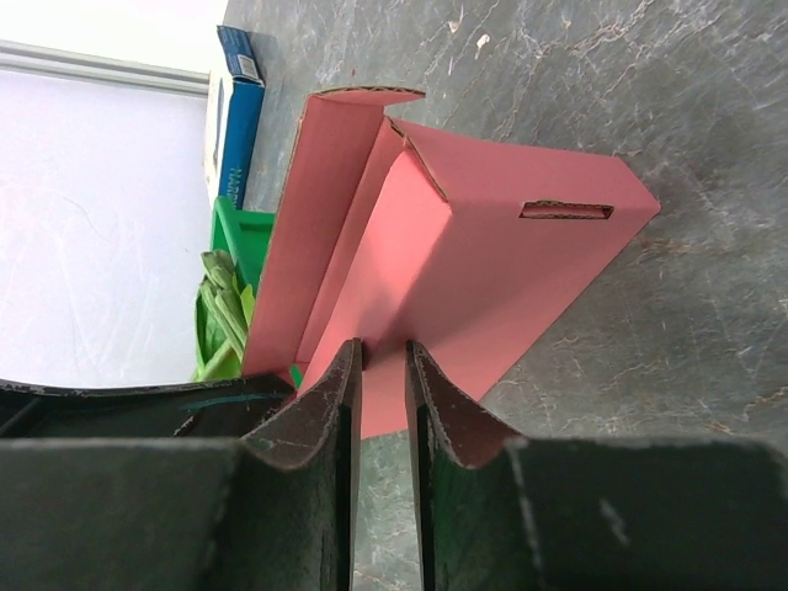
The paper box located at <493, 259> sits 4.5 cm from the gripper's fingertips.
